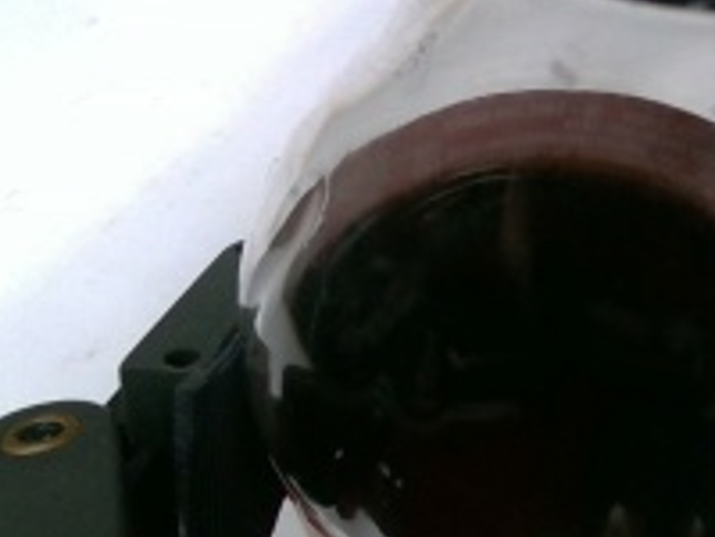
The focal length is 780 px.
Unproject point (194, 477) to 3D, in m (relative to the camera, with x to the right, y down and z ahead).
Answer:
(-0.015, 0.020, 0.080)

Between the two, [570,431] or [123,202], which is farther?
[123,202]

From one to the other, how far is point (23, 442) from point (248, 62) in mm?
241

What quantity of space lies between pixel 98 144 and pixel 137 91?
2.7 cm

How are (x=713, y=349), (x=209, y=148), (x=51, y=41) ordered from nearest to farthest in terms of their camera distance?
(x=713, y=349) < (x=209, y=148) < (x=51, y=41)

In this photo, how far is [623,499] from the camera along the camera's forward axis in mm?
62

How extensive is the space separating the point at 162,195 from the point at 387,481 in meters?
0.210

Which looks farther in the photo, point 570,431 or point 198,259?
point 198,259

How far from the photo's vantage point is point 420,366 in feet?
0.219

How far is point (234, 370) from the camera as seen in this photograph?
0.084 meters

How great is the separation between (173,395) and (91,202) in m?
0.199

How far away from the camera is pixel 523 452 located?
6.4 cm

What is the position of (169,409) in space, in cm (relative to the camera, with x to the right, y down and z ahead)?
(-1.8, 1.4, 8.1)

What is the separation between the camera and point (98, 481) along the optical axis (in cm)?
7.1

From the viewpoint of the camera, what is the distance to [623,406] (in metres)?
0.061

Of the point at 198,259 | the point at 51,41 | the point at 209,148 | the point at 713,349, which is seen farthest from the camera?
the point at 51,41

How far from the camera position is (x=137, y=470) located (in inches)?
3.11

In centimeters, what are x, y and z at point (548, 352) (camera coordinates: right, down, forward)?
(1.6, 0.7, 6.3)

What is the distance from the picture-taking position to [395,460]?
6.8cm

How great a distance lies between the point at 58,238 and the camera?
10.13 inches

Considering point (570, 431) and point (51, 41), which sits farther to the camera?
point (51, 41)
